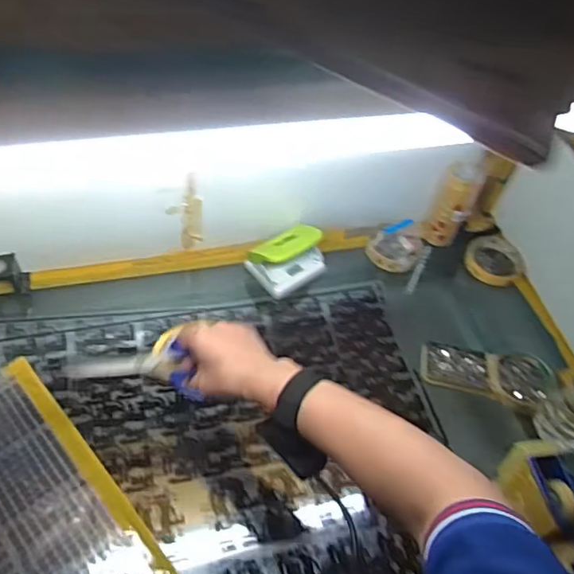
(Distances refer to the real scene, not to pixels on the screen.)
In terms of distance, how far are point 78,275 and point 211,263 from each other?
200mm

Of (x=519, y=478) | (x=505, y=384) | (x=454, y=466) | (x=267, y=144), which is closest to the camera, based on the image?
(x=454, y=466)

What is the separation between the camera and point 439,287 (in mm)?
1082

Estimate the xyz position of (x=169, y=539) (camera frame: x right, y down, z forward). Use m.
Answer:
(-0.128, 0.275, 0.615)

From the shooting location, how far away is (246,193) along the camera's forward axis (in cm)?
115.4

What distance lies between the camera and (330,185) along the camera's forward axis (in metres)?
1.094

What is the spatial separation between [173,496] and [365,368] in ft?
0.998

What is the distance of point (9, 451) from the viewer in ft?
2.131

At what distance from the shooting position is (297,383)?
19.85 inches

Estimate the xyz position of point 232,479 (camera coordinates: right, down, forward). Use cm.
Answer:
(-6.4, 22.7, 66.7)

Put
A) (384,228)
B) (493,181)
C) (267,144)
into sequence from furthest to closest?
(267,144) → (493,181) → (384,228)

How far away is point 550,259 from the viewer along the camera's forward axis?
86.0 centimetres

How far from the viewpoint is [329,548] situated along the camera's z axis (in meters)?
0.629

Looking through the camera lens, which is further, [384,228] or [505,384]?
[384,228]

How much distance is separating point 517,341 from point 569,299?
0.133 m

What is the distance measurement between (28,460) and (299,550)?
1.072ft

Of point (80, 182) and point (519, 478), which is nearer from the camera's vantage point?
point (519, 478)

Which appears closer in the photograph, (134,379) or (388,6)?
(388,6)

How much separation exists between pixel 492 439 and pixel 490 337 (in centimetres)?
18.3

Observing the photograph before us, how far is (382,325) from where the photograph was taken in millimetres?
824

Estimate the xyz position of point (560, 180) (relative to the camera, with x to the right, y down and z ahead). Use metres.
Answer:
(0.390, -0.154, 0.824)

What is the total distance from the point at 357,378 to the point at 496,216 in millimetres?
416

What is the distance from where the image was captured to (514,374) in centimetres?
80.0
